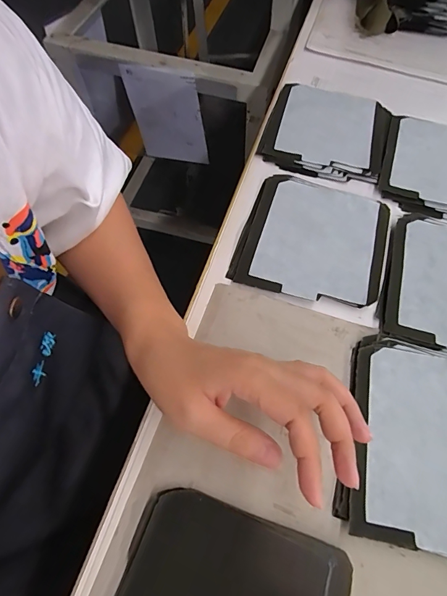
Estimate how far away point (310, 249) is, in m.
0.374
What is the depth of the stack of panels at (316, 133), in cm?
45.5
